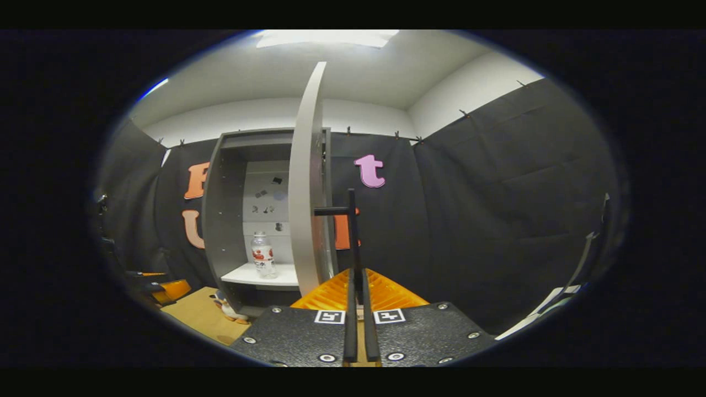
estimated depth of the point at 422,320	2.2 inches
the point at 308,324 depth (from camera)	2.2 inches
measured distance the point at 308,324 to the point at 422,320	2.1 inches
